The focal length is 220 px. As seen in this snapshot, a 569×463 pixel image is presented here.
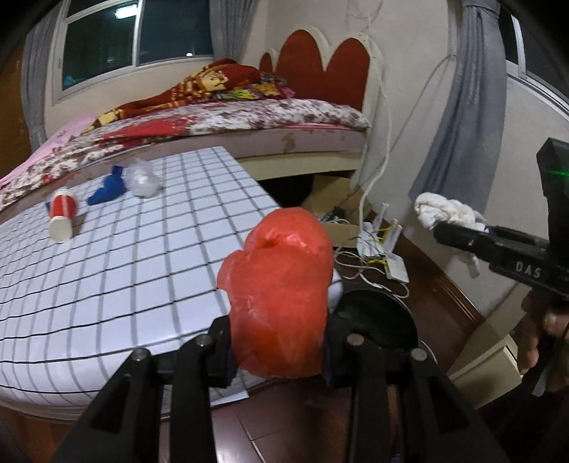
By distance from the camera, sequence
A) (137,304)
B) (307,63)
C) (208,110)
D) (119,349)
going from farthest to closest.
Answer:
(307,63) > (208,110) > (137,304) > (119,349)

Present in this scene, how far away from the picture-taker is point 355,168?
1011mm

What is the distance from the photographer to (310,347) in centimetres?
8.0

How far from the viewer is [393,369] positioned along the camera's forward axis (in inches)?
2.45

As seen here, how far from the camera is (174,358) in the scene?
7.0 cm

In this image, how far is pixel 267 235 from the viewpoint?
4.64 inches

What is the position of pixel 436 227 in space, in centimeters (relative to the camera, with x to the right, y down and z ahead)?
(13.3, -1.3, 14.8)

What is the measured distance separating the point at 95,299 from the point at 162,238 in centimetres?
12.2

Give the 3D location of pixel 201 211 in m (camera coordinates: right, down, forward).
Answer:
(-0.114, -0.046, 0.310)

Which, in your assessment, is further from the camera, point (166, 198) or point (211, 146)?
point (211, 146)

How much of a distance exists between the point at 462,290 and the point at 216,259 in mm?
975

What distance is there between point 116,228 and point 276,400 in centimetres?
53.3

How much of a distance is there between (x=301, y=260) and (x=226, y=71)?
5.256ft

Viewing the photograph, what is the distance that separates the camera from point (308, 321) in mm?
82

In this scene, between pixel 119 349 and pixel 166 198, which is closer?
pixel 119 349

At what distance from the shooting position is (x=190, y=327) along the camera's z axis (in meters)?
0.171

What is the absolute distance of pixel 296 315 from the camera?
0.081 m

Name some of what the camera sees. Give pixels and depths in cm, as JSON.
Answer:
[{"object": "white tabletop", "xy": [107, 285], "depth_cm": 19.4}]
